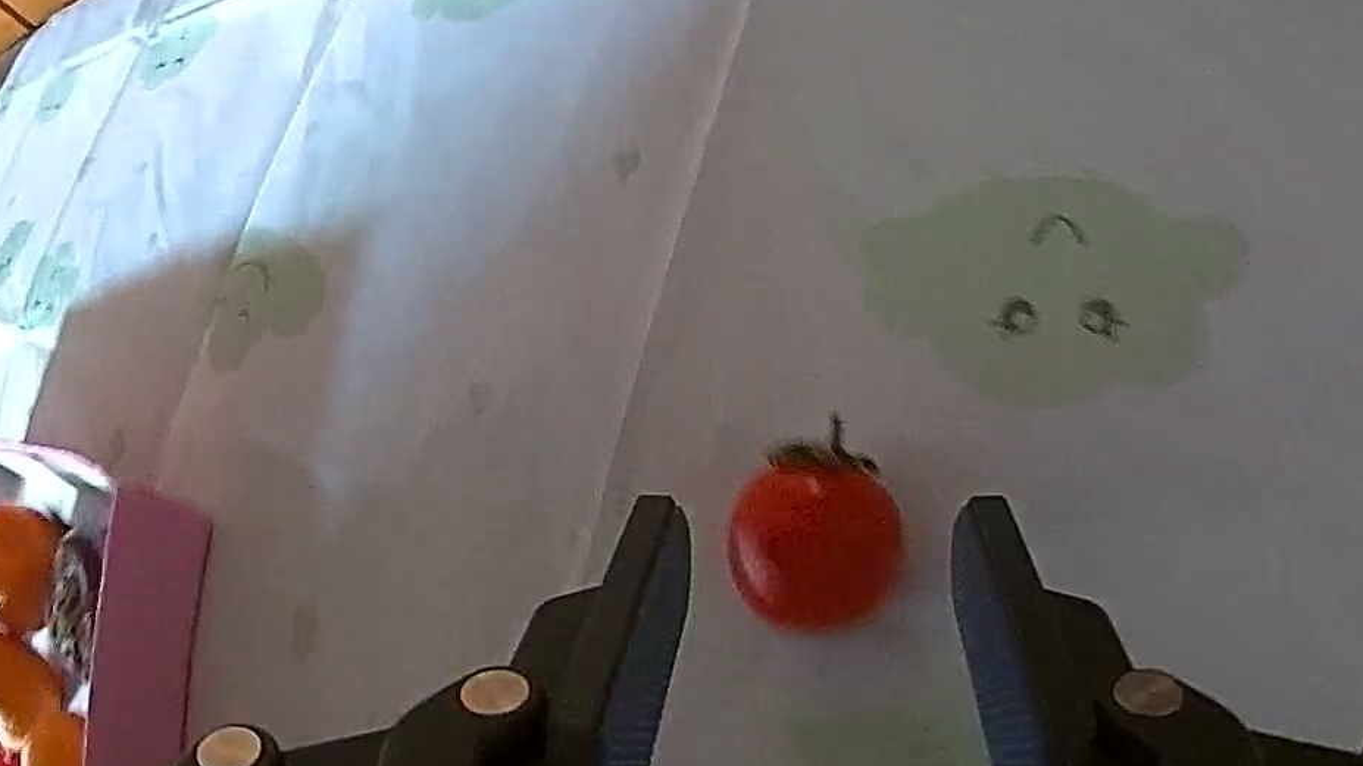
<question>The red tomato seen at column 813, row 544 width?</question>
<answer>About 29 millimetres.</answer>
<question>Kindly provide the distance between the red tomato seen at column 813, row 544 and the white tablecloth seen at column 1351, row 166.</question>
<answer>About 116 millimetres.</answer>
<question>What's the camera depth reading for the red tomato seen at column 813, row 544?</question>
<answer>About 130 millimetres.</answer>
